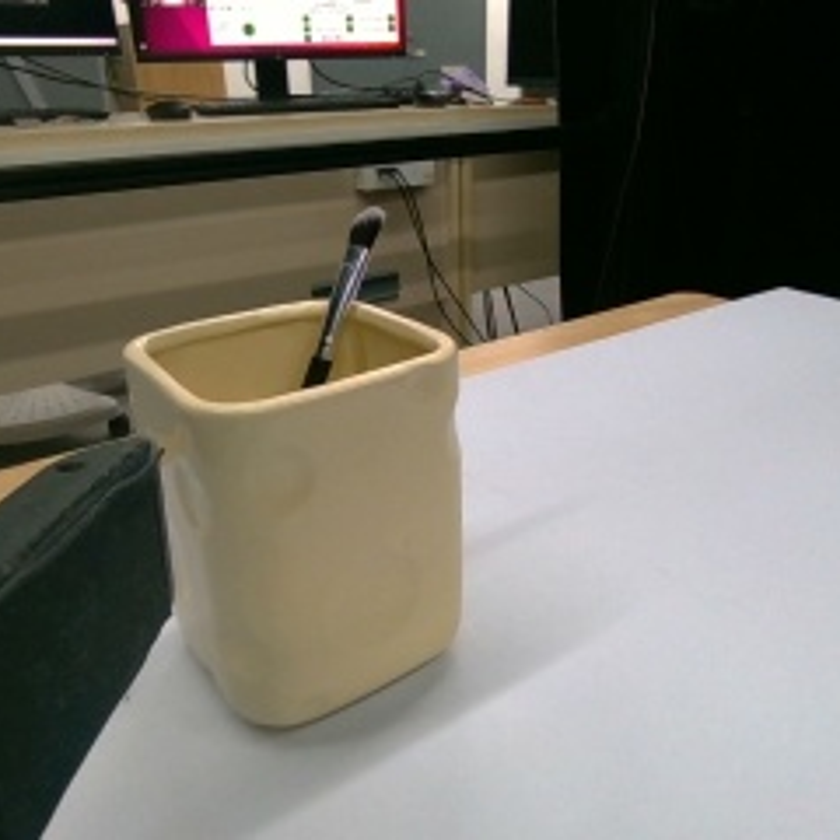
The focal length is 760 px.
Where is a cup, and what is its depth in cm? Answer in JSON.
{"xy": [299, 516], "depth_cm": 20.0}
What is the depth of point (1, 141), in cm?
114.2
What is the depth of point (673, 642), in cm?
26.4
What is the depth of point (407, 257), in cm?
169.4
